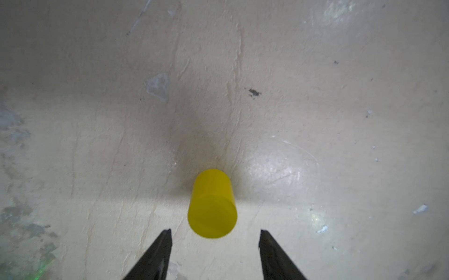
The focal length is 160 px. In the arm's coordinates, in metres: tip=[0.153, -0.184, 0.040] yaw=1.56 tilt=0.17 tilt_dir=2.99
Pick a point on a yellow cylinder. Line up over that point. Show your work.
Yellow cylinder: at (212, 210)
Where the gripper would land: (214, 226)
Gap right in the picture ≈ -0.001 m
Gap up in the picture ≈ 0.010 m
Picture right, in the arm's axes = (cos(yaw), sin(yaw)) = (cos(1.56), sin(1.56)) = (0.011, 1.000)
Picture up, in the arm's axes = (-sin(yaw), cos(yaw)) = (-1.000, 0.011)
Move = gap right × picture right + gap up × picture up = -0.001 × (0.011, 1.000) + 0.010 × (-1.000, 0.011) = (-0.010, -0.001) m
New position = tip + move = (0.153, -0.184) + (-0.010, -0.001) = (0.143, -0.185) m
Length of the move = √((-0.010)² + (-0.001)²) = 0.010 m
Lined up to begin with (within 0.02 m)? 0.010 < 0.02, so yes
